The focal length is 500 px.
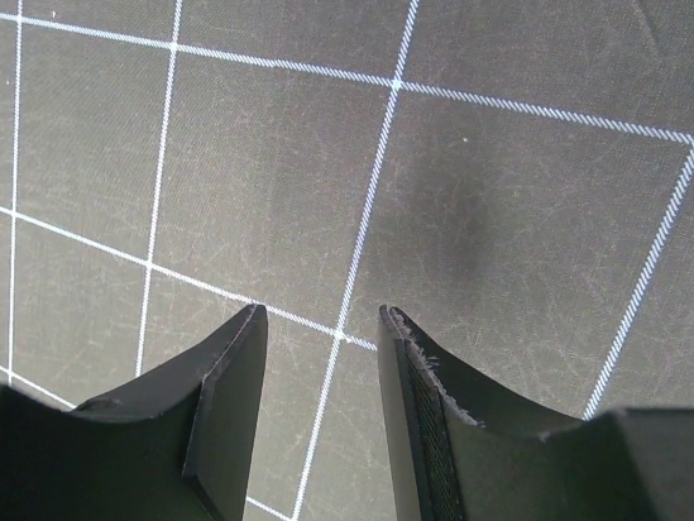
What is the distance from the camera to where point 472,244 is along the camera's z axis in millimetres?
195

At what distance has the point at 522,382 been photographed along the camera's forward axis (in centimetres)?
19.8

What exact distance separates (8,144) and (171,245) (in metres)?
0.126

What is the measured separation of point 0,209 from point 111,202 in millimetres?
91

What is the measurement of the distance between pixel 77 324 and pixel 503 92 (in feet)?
0.846

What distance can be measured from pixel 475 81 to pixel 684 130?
7.0cm

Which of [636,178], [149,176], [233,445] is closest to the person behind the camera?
[233,445]

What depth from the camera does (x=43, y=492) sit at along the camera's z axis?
0.040 metres

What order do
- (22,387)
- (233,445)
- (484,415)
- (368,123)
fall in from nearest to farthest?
(484,415), (233,445), (368,123), (22,387)

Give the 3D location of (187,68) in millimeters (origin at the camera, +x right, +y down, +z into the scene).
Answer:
(-74, -89, 225)

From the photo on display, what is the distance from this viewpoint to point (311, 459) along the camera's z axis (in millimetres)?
242

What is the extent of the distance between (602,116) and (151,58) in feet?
0.645

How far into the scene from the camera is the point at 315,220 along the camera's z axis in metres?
0.217

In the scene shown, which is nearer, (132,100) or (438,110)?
(438,110)

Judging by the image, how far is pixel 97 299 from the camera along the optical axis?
27.4 centimetres

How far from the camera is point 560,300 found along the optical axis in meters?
0.187

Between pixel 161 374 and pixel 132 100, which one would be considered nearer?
pixel 161 374

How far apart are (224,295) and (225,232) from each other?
0.104 ft

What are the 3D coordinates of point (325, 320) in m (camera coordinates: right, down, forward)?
(-0.010, 0.027, 0.224)

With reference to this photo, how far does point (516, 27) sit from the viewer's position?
0.175 meters

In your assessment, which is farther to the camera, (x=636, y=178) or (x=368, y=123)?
(x=368, y=123)

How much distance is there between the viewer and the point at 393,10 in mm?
188

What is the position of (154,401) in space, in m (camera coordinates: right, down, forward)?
(-0.028, 0.021, 0.071)
